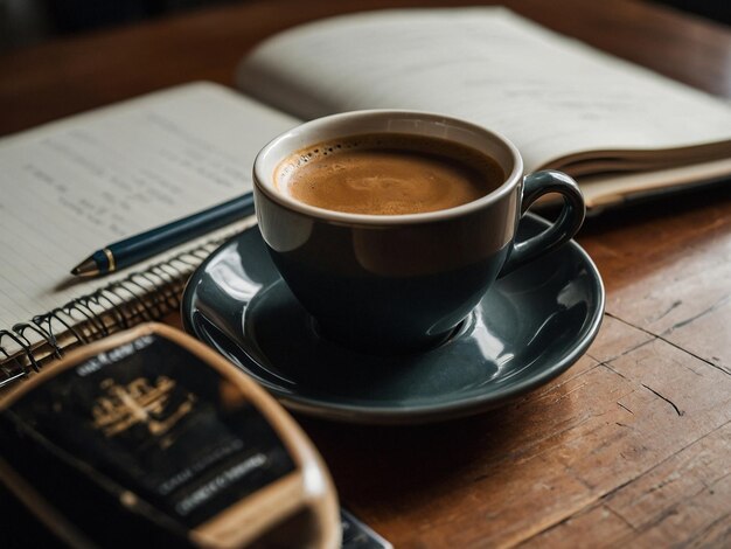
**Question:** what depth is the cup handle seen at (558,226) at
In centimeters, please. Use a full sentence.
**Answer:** The distance between the lens and the cup handle seen at (558,226) is 47.4 cm.

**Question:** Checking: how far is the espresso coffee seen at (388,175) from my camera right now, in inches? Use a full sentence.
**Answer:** The estimated depth of the espresso coffee seen at (388,175) from the camera is 18.6 in.

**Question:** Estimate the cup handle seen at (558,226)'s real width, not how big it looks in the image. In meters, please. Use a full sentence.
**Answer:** To grasp the cup handle seen at (558,226), the gripper must open about 0.021 m.

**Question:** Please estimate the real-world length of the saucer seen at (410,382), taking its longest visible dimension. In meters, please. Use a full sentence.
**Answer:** The true length of the saucer seen at (410,382), not its pixel size, is 0.137 m.

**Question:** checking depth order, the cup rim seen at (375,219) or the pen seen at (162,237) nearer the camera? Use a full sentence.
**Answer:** Of the cup rim seen at (375,219) and the pen seen at (162,237), nearest the camera position is the cup rim.

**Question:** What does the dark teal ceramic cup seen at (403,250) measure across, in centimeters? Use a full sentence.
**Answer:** The width of the dark teal ceramic cup seen at (403,250) is 10.2 cm.

